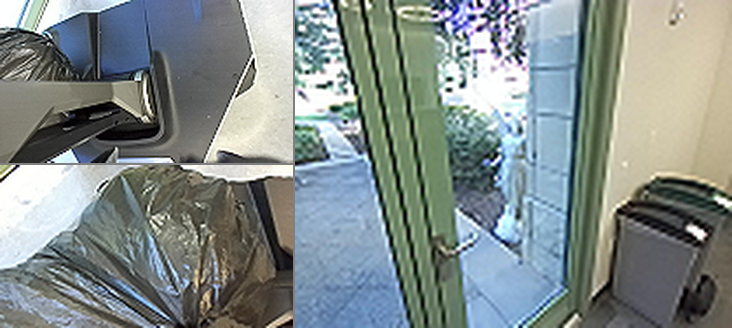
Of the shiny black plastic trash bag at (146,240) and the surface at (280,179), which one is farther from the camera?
The surface at (280,179).
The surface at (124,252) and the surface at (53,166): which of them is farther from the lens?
The surface at (53,166).
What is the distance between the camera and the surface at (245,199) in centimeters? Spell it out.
Forty-nine centimetres.
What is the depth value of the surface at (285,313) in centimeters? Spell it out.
Thirty centimetres.
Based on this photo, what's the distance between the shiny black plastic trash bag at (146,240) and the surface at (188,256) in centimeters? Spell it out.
Three centimetres.
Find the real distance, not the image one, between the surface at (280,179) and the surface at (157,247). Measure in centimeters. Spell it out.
Fifty-three centimetres.
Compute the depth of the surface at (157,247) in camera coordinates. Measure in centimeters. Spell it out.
Fourteen centimetres.
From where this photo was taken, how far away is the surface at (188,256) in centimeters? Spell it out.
Thirteen centimetres.
